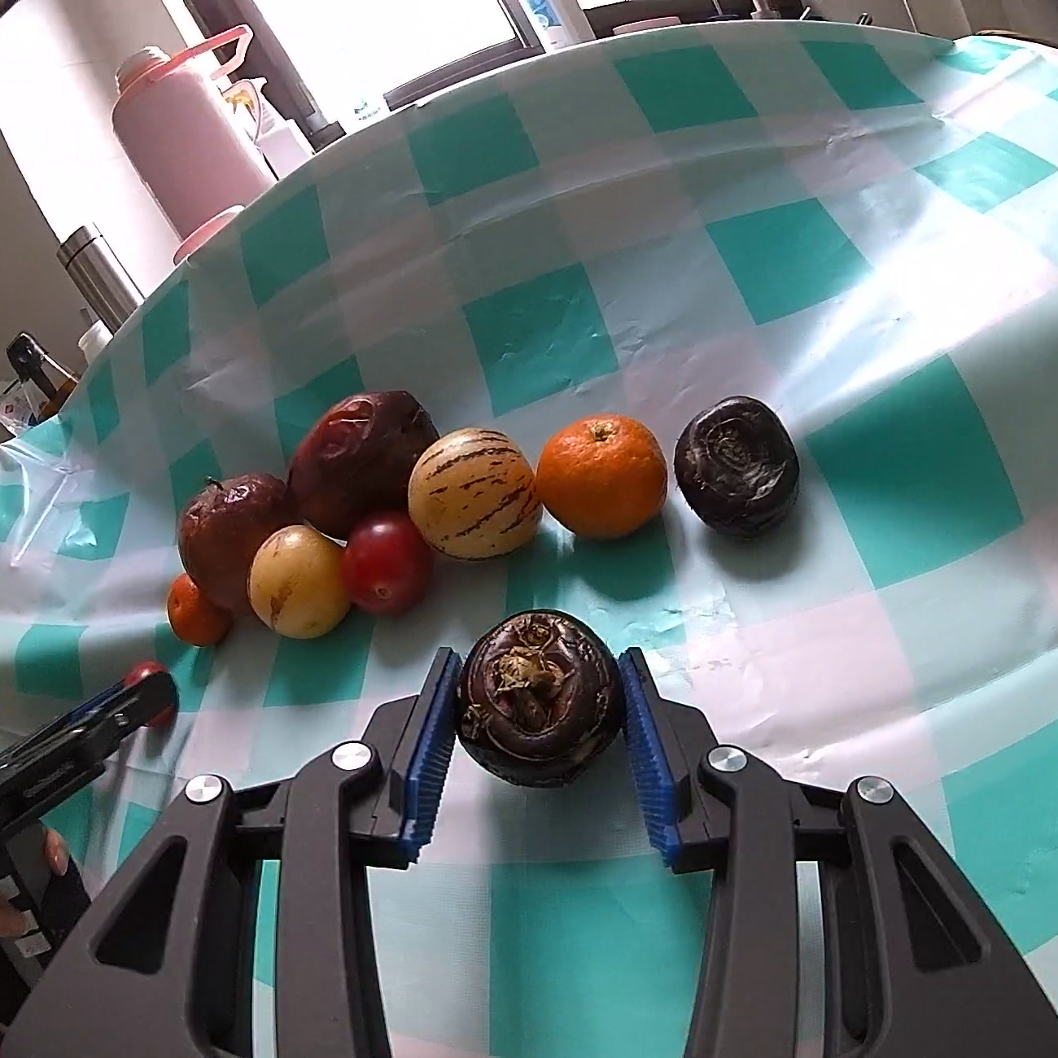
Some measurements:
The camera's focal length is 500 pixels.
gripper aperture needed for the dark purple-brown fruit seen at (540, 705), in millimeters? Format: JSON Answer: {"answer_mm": 39}
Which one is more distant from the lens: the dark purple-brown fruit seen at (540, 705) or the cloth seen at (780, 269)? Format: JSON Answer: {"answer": "cloth"}
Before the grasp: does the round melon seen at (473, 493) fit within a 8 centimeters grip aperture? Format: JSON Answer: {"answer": true}
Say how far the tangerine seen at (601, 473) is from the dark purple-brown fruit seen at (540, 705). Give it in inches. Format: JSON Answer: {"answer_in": 2.9}
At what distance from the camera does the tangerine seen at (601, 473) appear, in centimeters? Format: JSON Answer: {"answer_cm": 14.5}
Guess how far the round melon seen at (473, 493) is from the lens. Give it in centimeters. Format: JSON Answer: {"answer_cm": 15.1}
